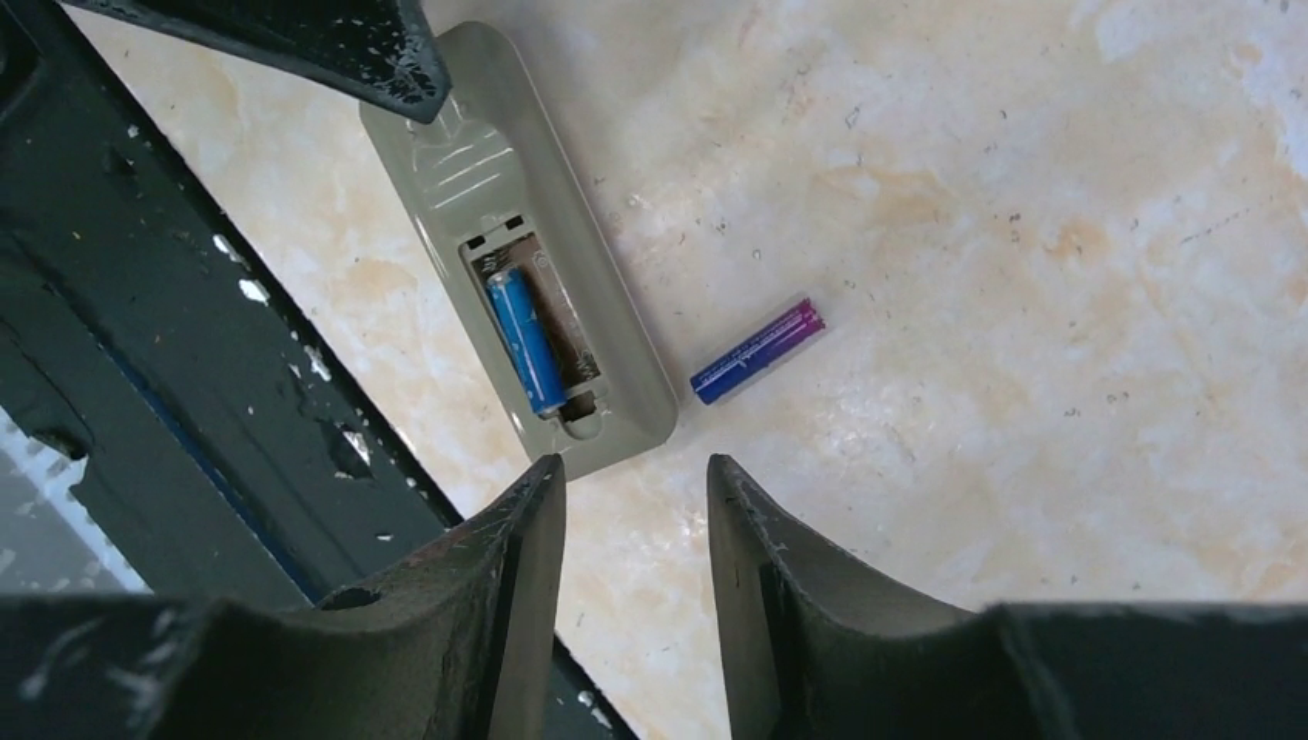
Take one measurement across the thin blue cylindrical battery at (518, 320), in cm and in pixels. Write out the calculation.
Actual span ≈ 4.2 cm
Endpoints: (500, 272), (552, 409)
Span in the image = √((552 - 500)² + (409 - 272)²) = 147 px
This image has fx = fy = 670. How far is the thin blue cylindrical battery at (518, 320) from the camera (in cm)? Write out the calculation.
Depth = focal length · actual span / span in the image = 670 · 4.2 / 147 = 19.1 cm
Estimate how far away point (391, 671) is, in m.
0.046
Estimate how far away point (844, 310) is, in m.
0.200
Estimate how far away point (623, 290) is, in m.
0.198
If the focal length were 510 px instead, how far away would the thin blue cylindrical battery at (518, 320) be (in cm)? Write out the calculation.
Depth = focal length · actual span / span in the image = 510 · 4.2 / 147 = 14.6 cm
